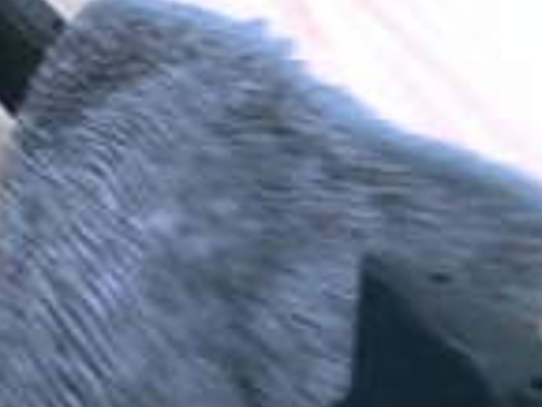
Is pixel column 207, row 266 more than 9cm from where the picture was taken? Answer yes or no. Yes
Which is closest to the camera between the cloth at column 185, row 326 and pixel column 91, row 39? cloth at column 185, row 326
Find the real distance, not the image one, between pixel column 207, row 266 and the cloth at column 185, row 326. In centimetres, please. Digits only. 1
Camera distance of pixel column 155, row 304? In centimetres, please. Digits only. 13
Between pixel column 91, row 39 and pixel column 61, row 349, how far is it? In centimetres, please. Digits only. 6
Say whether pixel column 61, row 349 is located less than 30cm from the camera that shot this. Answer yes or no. Yes
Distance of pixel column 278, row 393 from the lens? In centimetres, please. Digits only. 12
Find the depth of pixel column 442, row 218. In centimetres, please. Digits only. 13
